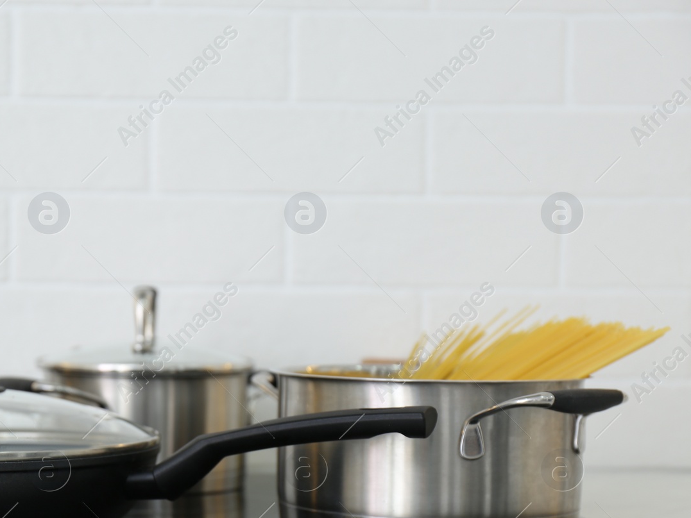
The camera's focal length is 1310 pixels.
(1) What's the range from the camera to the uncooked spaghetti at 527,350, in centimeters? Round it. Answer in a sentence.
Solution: In camera coordinates, the uncooked spaghetti at 527,350 has a depth of 88 cm.
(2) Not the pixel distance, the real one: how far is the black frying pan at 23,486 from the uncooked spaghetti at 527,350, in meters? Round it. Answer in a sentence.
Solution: In the real scene, the black frying pan at 23,486 and the uncooked spaghetti at 527,350 are separated by 0.35 m, point to point.
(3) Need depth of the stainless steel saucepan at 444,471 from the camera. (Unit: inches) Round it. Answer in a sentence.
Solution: In this image, the depth of the stainless steel saucepan at 444,471 is roughly 32 in.
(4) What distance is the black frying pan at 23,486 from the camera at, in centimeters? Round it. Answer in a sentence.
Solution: From the lens, the black frying pan at 23,486 is about 76 cm away.
